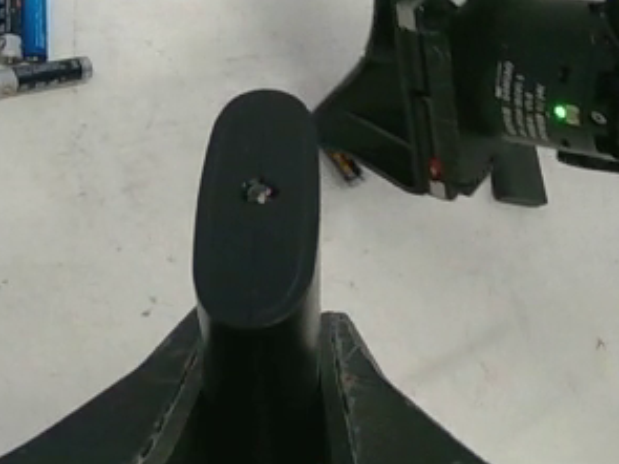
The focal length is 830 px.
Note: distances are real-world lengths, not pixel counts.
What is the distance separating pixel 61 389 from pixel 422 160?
16.9 centimetres

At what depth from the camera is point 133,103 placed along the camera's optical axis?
0.358 m

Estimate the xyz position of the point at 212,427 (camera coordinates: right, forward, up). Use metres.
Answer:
(-0.011, 0.090, -0.021)

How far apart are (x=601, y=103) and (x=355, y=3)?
7.90 inches

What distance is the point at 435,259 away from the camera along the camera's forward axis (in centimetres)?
43.9

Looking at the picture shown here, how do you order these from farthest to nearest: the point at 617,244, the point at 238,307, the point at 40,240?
1. the point at 617,244
2. the point at 40,240
3. the point at 238,307

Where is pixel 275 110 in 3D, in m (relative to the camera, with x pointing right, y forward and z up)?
(-0.004, 0.102, 0.015)

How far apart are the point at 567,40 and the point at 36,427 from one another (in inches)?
9.29

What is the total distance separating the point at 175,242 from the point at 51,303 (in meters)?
0.060

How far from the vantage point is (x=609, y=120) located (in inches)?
11.16

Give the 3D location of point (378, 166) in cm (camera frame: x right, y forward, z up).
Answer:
(3.1, 37.6, 3.0)

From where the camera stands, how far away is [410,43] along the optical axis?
0.990 ft

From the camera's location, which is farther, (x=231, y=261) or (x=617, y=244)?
(x=617, y=244)

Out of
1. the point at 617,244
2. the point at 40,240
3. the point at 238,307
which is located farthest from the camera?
the point at 617,244

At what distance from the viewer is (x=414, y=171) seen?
0.365 meters

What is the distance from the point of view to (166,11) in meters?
0.379

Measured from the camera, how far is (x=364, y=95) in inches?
14.14

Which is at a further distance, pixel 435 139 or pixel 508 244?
pixel 508 244

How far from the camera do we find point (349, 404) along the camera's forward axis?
0.096 meters

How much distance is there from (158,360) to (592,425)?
42.3 cm

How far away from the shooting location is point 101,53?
35.5 cm

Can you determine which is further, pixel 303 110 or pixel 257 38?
pixel 257 38
